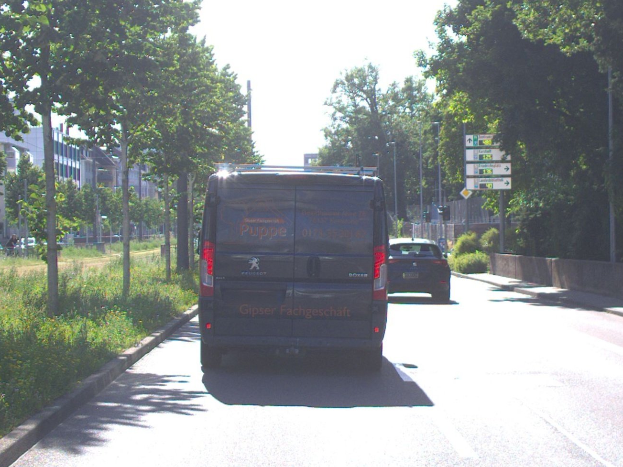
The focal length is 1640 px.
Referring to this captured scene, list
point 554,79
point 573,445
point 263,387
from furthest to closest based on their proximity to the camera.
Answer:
point 554,79 → point 263,387 → point 573,445

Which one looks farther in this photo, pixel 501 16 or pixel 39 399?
pixel 501 16

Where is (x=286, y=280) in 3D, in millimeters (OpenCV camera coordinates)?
(-262, 480, 16886)

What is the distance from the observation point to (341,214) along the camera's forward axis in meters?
16.8

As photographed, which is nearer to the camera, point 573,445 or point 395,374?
point 573,445

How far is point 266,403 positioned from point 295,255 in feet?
8.76

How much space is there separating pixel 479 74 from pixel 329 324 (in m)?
30.6

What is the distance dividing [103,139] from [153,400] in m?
18.5

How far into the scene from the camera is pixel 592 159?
5352 cm

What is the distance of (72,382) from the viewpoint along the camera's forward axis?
14.0 m

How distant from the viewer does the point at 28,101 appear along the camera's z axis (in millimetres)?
22673

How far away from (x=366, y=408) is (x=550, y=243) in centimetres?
4381

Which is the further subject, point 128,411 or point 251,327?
point 251,327

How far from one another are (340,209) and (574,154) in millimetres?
33926

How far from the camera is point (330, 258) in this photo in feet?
55.4

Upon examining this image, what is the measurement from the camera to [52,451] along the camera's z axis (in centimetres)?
1131

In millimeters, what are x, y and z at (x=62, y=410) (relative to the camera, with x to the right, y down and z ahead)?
(-1917, 1359, 12603)

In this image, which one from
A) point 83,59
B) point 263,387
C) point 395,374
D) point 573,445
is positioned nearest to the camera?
point 573,445

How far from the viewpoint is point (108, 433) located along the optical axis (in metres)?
12.2

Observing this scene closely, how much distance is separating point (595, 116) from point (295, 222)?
34910 millimetres

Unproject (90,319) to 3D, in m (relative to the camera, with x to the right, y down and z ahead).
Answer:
(-2.94, 1.13, 21.80)

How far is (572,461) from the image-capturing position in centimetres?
1106

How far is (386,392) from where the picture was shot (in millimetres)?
15648
